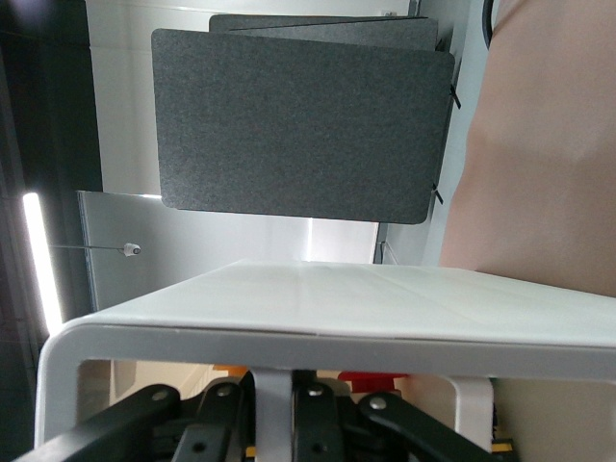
Which one's further back, the surface at (x=487, y=448) or the surface at (x=594, y=420)? Reply in plain English.
Answer: The surface at (x=594, y=420) is further.
Which of these two is further from the camera: the surface at (x=484, y=106), the drawer handle seen at (x=273, y=385)? Reply in plain English.
Answer: It would be the surface at (x=484, y=106).
Find out if the surface at (x=194, y=205) is farther than 2000 millimetres from the camera
Return a boolean.
Answer: True
From where this photo was taken, how far away is the surface at (x=311, y=195)? Reply in plain English.
Answer: It's about 2645 millimetres away.
